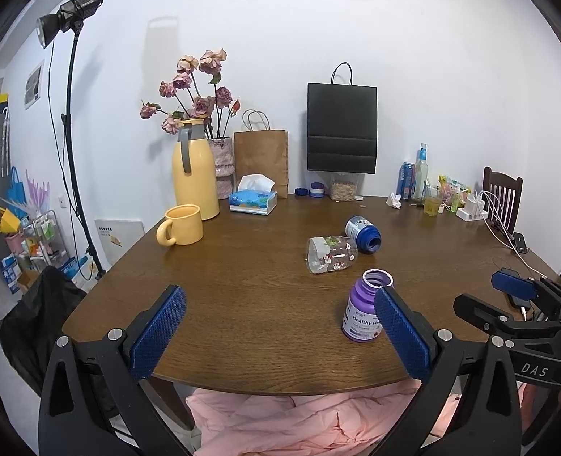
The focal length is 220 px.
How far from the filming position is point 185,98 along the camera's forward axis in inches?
29.38

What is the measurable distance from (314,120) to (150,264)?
2.181 feet

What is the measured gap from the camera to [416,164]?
83.1 centimetres

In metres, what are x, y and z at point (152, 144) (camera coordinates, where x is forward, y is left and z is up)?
(0.838, 0.580, 0.376)

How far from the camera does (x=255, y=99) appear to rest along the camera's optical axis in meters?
0.761

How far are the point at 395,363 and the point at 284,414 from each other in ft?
0.588

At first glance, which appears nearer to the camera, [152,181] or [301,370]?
[301,370]

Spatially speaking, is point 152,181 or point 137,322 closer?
point 137,322

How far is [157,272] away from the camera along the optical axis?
0.412 m

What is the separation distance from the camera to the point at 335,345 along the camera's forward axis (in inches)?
10.86

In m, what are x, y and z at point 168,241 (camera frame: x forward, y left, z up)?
(0.482, 0.267, -0.033)

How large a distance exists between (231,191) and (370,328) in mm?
734

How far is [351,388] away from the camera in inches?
8.31

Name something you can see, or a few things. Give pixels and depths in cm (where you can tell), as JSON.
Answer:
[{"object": "worktop", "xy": [245, 281], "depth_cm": 40.7}, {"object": "blue bottle", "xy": [362, 233], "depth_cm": 48.1}, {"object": "clear printed cup", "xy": [331, 254]}]

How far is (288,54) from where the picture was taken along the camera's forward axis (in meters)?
0.669

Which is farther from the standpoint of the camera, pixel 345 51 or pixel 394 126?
pixel 394 126

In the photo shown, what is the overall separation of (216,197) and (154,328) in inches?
24.93

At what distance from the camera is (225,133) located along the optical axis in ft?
2.688
